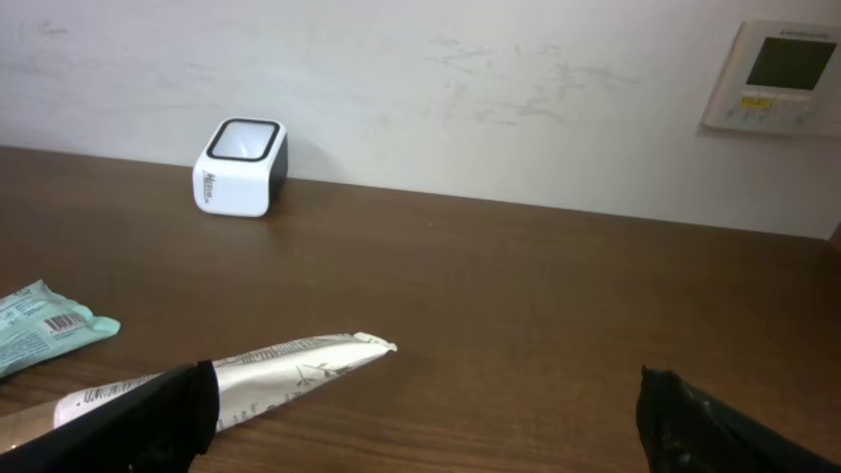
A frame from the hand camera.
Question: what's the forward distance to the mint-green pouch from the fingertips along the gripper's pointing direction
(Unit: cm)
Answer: 17.2 cm

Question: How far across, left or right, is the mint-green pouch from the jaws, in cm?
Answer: left 26.2 cm

